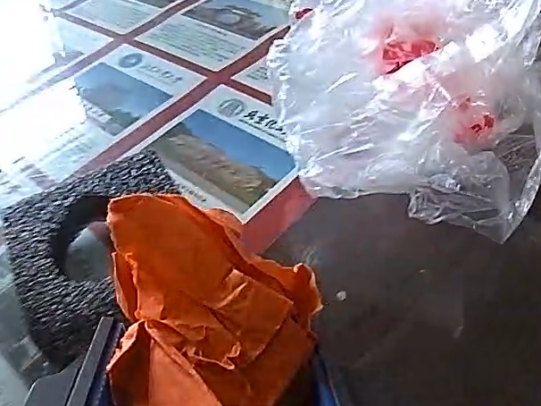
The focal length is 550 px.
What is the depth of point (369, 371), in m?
0.160
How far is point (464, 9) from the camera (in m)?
0.167
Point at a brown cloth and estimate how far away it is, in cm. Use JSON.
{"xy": [218, 337], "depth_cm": 9.8}
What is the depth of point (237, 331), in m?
0.100
